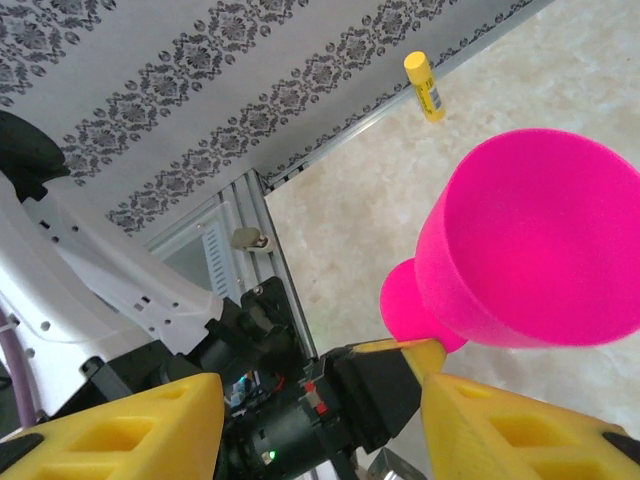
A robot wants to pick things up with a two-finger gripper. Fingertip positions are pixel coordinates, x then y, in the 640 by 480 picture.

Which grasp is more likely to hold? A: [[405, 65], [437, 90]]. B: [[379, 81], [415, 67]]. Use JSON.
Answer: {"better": "A", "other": "finger_hits_object"}

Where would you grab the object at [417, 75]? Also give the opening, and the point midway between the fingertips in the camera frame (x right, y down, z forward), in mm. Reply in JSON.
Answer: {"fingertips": [[403, 86], [440, 69]], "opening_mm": 48, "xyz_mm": [126, -206, 485]}

